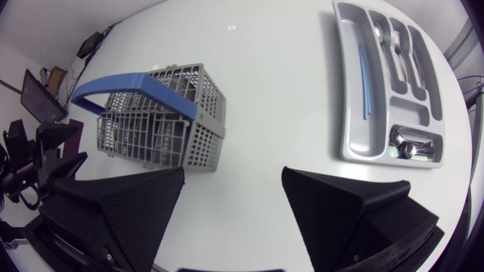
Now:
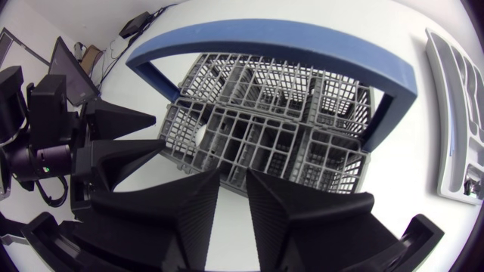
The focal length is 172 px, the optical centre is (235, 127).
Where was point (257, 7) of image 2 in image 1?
[176, 19]
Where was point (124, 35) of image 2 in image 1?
[81, 56]
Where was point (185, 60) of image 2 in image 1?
hidden
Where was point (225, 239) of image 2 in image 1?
hidden
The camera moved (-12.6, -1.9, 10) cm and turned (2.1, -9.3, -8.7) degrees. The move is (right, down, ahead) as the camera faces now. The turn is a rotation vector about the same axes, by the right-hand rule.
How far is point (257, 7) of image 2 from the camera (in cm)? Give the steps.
In image 1: (176, 19)
Lens distortion: too large to triangulate
Depth ≈ 40.7 cm
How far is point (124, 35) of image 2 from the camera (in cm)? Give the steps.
In image 1: (81, 56)
Lens distortion: too large to triangulate
Depth ≈ 77.2 cm
